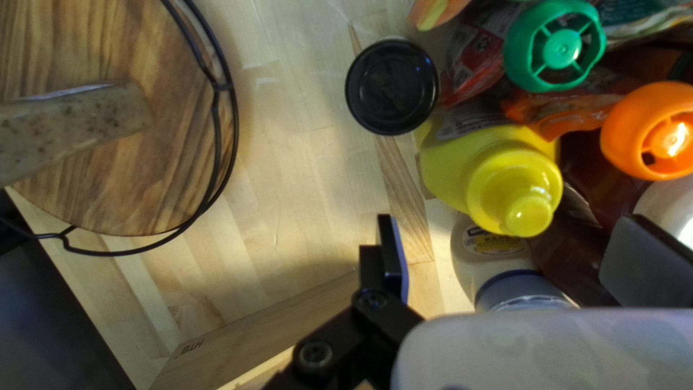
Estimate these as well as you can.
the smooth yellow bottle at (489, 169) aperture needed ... 5 cm
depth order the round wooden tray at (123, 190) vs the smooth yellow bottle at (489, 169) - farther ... the round wooden tray
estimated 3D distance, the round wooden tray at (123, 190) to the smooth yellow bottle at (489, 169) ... 29 cm
